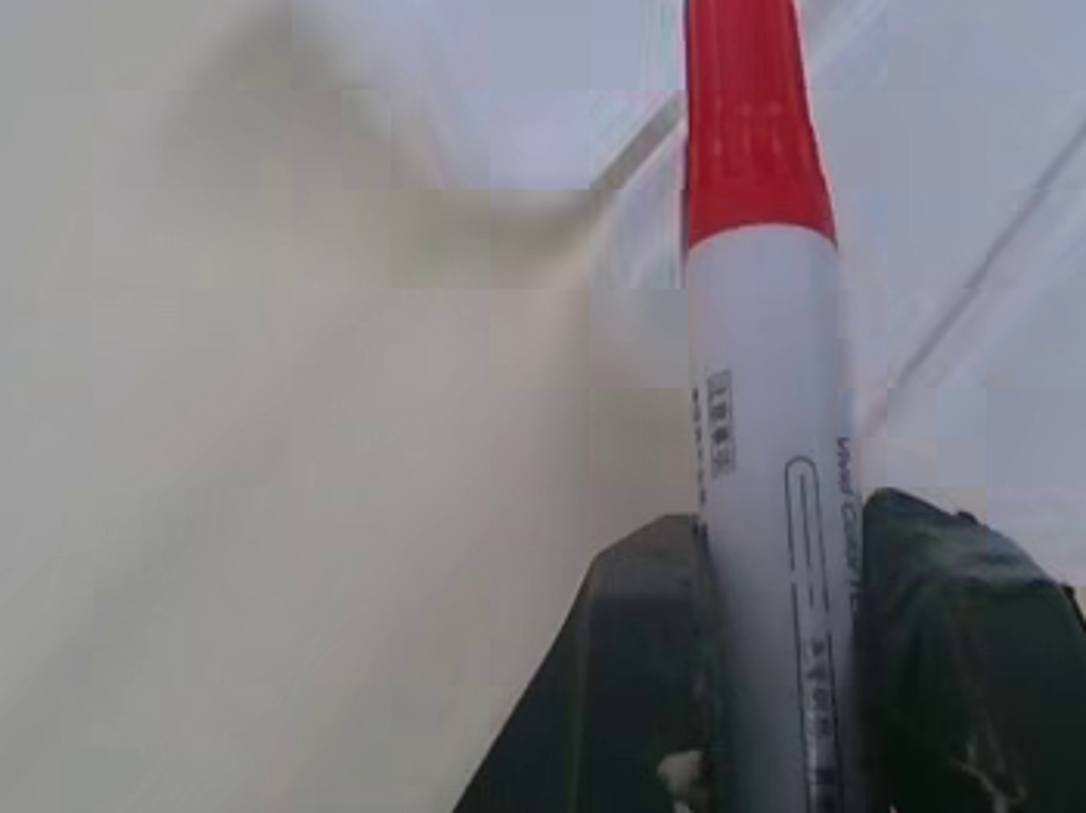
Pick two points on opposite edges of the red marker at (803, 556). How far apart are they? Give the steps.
Real size ≈ 1.1 cm
Opposite edges: (711, 562), (857, 554)
Apparent size = √((857 − 711)² + (562 − 554)²) = 146 px
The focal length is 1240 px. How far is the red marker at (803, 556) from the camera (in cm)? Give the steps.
Depth = focal length × real size ÷ apparent size = 1240 × 1.1 ÷ 146 = 9.3 cm
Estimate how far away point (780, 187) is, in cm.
10.7
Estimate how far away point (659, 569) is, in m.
0.09
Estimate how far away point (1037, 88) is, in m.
0.20
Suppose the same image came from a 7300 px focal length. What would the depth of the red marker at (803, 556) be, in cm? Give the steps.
Depth = focal length × real size ÷ apparent size = 7300 × 1.1 ÷ 146 = 55.0 cm
